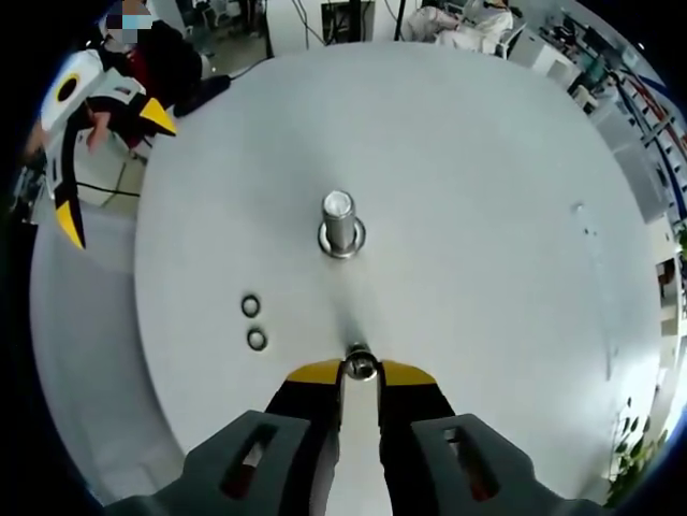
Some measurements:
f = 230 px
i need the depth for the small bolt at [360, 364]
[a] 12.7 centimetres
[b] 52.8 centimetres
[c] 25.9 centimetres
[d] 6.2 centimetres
[a] 12.7 centimetres

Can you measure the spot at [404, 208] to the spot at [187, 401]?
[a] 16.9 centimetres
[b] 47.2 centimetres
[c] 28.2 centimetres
[c] 28.2 centimetres

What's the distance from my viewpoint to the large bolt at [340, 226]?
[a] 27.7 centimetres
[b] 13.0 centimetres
[b] 13.0 centimetres

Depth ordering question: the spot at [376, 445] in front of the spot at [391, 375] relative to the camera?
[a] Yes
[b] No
[b] No

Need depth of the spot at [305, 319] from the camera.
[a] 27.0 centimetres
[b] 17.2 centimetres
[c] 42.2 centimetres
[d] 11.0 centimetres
[b] 17.2 centimetres

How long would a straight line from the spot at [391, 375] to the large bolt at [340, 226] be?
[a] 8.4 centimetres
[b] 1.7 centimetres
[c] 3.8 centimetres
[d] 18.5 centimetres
[a] 8.4 centimetres

